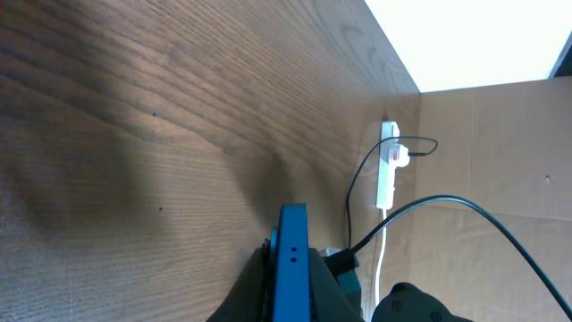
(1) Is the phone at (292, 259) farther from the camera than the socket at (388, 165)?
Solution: nope
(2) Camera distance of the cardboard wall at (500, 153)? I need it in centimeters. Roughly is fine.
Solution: ~89 cm
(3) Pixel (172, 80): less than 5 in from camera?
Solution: nope
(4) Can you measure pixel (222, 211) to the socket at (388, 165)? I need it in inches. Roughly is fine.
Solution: ~19 in
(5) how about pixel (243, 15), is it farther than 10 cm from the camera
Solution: yep
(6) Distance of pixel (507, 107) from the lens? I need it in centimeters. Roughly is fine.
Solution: ~90 cm
